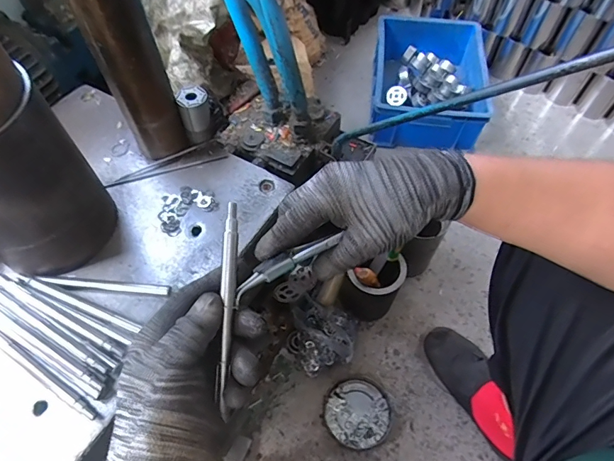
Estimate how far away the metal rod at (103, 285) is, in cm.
43.9
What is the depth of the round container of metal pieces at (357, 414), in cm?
77.9
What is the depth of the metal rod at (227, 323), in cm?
30.7
